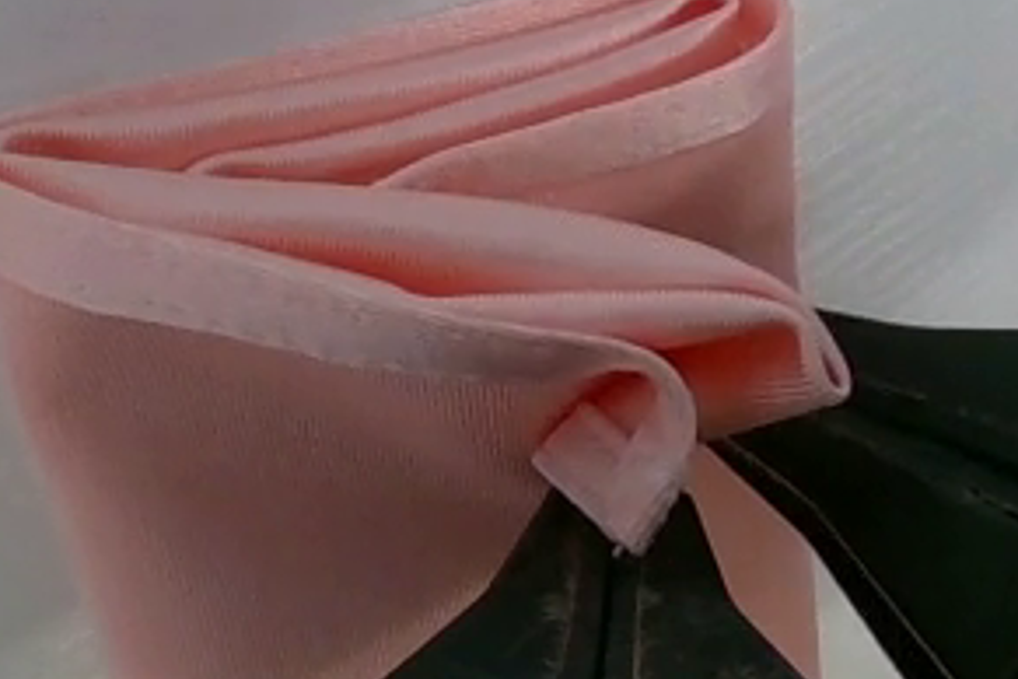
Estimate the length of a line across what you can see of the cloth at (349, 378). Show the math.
Real size ~ 7.5 cm
Endpoints: (27, 429), (805, 307)
Size in pixels = sqrt((805 - 27)**2 + (429 - 307)**2) = 788 px
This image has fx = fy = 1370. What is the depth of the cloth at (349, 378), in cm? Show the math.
Depth = focal length * real size / size in pixels = 1370 * 7.5 / 788 = 13.0 cm
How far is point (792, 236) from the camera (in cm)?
17.3
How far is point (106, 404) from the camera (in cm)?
13.0
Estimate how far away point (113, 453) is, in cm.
13.2
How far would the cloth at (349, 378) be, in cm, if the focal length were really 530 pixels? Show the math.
Depth = focal length * real size / size in pixels = 530 * 7.5 / 788 = 5.0 cm
